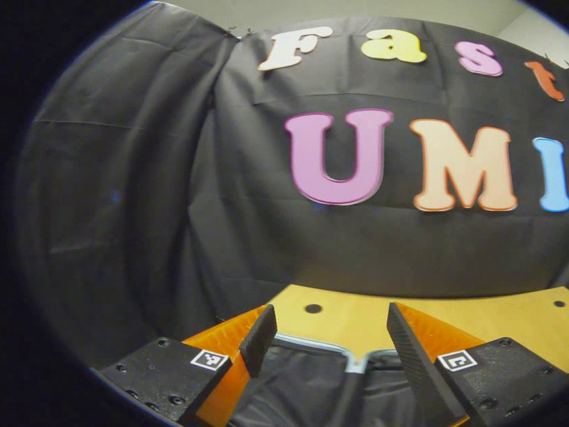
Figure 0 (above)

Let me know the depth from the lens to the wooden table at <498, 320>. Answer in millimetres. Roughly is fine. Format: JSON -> {"answer_mm": 291}
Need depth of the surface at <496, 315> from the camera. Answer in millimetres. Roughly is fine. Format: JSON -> {"answer_mm": 312}
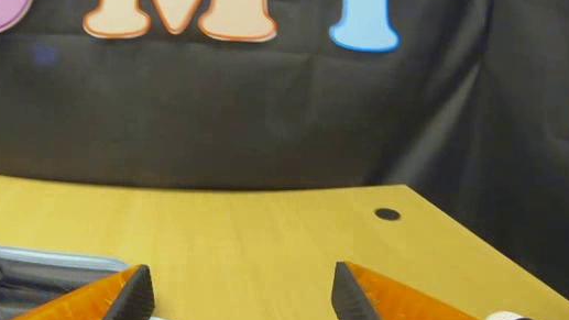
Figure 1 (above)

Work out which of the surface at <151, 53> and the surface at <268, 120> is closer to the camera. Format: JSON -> {"answer": "surface at <151, 53>"}
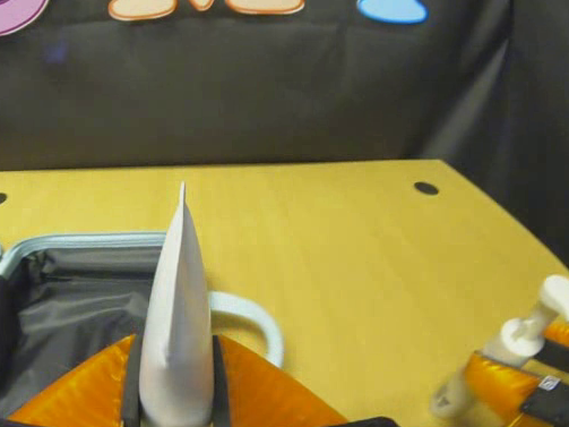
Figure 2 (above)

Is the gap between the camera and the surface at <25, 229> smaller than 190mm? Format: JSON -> {"answer": false}
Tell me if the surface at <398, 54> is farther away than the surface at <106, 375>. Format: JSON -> {"answer": true}
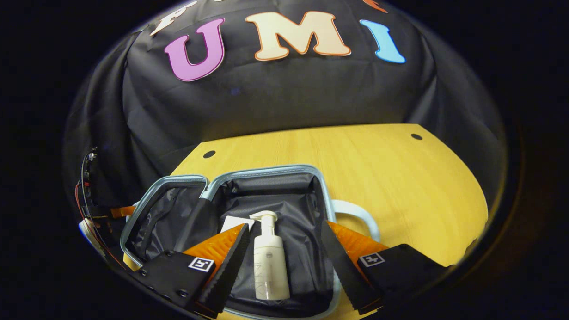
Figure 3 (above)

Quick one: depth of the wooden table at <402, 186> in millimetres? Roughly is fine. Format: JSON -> {"answer_mm": 282}
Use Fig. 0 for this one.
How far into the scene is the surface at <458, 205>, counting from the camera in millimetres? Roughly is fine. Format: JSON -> {"answer_mm": 447}
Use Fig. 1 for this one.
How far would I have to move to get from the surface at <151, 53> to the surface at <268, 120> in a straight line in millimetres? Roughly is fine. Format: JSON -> {"answer_mm": 265}
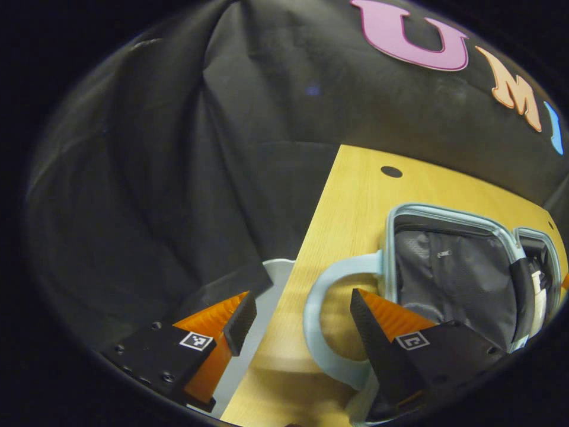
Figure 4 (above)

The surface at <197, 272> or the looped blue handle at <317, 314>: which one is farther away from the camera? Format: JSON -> {"answer": "surface at <197, 272>"}
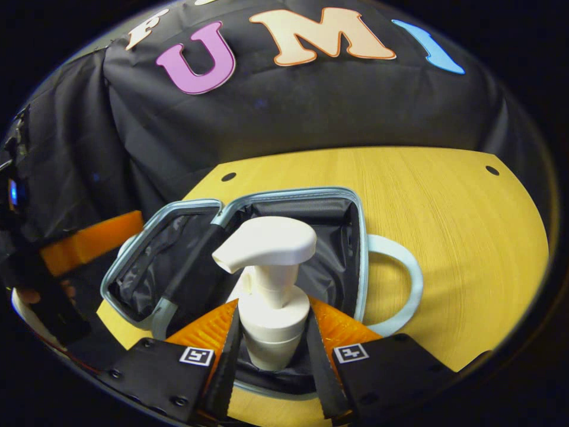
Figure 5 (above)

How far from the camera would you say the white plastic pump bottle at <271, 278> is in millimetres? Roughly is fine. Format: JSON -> {"answer_mm": 91}
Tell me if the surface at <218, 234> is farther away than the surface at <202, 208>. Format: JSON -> {"answer": false}
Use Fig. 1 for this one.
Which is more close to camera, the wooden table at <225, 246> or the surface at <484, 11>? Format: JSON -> {"answer": "wooden table at <225, 246>"}
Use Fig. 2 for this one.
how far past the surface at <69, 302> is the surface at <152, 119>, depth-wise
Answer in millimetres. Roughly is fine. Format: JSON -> {"answer_mm": 286}
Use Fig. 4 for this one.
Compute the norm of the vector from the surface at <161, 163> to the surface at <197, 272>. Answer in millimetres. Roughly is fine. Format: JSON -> {"answer_mm": 477}
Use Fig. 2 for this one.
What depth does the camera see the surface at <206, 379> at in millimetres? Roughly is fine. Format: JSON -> {"answer_mm": 95}
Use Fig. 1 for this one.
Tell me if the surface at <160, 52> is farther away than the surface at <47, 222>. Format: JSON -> {"answer": true}
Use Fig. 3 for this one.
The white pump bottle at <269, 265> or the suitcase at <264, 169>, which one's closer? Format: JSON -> {"answer": "white pump bottle"}
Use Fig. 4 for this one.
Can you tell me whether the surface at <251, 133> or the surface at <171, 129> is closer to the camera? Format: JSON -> {"answer": "surface at <171, 129>"}
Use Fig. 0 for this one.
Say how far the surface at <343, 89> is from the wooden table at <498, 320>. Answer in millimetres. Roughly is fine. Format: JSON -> {"answer_mm": 878}
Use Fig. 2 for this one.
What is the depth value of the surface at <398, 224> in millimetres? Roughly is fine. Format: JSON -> {"answer_mm": 570}
